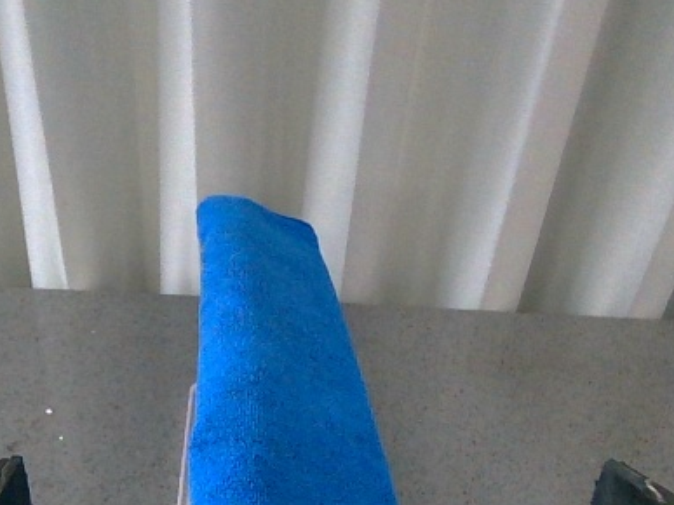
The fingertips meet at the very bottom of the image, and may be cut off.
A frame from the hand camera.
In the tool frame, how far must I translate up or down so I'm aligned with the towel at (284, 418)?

13.9 cm down

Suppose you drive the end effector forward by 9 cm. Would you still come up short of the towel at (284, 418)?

yes

